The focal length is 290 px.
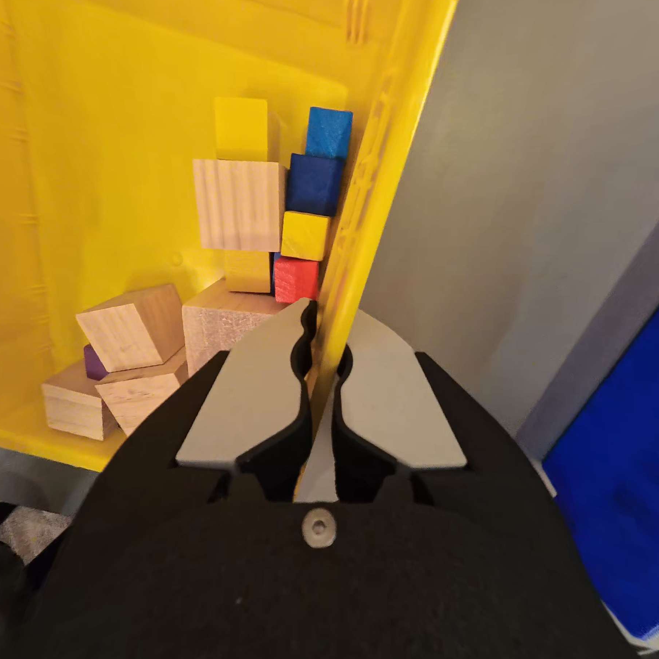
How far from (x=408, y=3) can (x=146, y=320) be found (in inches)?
7.07

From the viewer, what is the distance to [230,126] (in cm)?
13.2

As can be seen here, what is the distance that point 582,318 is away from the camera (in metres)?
0.187

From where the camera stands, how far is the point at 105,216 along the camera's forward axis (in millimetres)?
177

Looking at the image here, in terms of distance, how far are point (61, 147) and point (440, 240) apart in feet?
0.741

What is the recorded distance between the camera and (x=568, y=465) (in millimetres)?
205

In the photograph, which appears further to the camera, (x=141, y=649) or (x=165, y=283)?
(x=165, y=283)

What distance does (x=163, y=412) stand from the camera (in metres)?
0.073

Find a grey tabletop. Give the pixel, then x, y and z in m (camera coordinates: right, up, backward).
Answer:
[503, 166], at (0.092, 0.087, -0.157)

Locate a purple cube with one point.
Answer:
[93, 366]

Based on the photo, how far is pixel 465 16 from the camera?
134mm

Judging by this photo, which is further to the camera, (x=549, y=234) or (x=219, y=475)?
(x=549, y=234)

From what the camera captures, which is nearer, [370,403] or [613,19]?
[370,403]

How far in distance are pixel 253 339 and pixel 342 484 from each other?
0.199 meters

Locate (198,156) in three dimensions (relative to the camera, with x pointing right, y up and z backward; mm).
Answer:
(-74, 97, -161)

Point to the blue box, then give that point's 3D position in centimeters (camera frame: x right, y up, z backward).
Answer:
(623,449), at (16.8, -6.8, -17.2)

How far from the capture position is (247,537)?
0.048 meters

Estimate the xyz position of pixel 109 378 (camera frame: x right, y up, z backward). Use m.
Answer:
(-0.129, -0.028, -0.168)

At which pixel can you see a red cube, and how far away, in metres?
(297, 279), 0.143 metres

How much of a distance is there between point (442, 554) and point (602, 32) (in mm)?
218

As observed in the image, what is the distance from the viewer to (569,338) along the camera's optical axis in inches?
7.61
